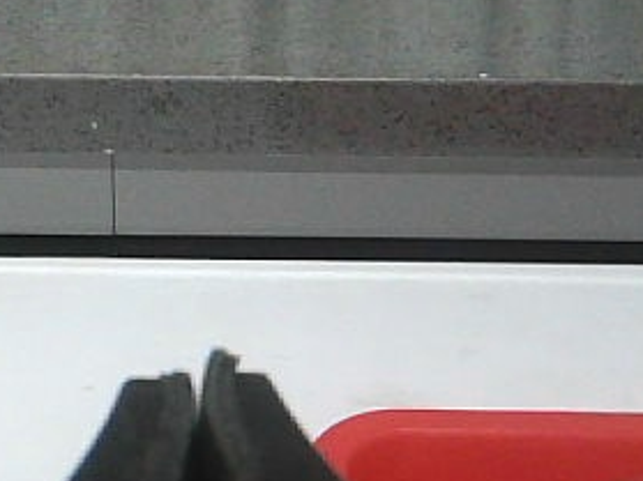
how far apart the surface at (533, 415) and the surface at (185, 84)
I'd say 8.8 inches.
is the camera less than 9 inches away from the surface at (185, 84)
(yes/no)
No.
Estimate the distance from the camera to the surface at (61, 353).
Estimated at 19.1 inches.
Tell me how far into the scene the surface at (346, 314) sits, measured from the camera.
20.9 inches or so.
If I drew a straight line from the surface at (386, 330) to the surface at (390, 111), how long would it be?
About 4.1 inches apart.
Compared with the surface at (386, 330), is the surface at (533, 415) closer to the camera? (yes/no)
Yes.
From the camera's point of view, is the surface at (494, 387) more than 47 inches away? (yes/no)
No.
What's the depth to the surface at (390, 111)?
Depth: 21.3 inches.
